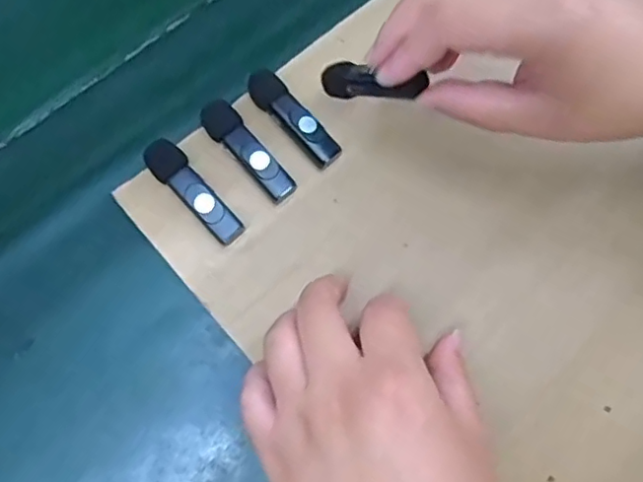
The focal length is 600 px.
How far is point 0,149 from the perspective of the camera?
32.7 centimetres

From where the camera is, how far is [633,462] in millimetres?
304

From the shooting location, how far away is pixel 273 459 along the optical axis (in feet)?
0.81

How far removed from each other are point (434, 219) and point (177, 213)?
0.14 m

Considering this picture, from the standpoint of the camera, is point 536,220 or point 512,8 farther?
point 536,220

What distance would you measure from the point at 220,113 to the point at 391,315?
143 mm

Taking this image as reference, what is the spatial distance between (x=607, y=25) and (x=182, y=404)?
0.24 metres

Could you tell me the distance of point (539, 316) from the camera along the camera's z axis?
1.045 feet

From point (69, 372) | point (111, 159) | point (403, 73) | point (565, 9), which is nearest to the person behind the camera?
point (565, 9)

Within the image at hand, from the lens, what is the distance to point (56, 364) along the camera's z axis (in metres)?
0.29

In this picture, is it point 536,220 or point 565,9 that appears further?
point 536,220

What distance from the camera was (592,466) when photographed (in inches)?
11.90

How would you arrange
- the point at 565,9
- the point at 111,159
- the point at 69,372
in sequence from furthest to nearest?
the point at 111,159, the point at 69,372, the point at 565,9

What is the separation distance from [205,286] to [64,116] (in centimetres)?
13.2

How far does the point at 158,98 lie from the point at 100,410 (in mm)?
172

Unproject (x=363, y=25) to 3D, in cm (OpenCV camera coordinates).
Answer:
(2.4, -12.8, 35.5)

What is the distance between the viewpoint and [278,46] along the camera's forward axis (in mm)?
351

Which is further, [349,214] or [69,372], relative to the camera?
[349,214]

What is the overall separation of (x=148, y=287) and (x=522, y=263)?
0.20 m

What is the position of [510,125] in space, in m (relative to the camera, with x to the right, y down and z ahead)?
(0.081, -0.050, 0.264)

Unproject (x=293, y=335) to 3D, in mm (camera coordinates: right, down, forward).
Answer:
(-12, 40, 258)

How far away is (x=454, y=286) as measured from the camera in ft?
1.05

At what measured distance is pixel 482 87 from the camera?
0.876 feet
